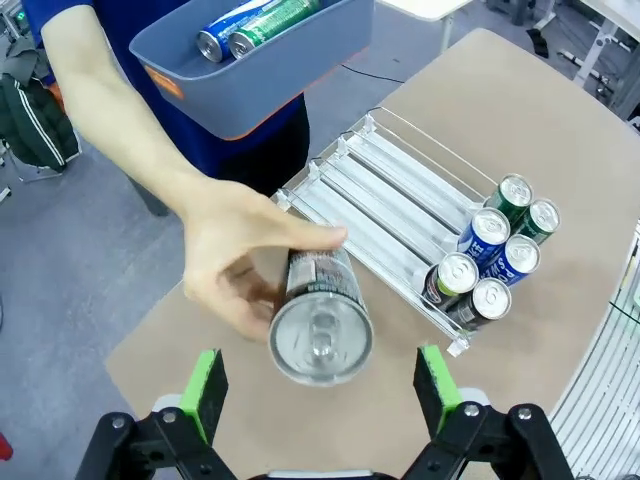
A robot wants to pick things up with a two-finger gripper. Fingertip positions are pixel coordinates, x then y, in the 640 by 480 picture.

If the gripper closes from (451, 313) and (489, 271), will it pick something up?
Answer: Yes

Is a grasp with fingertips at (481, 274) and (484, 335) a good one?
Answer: Yes

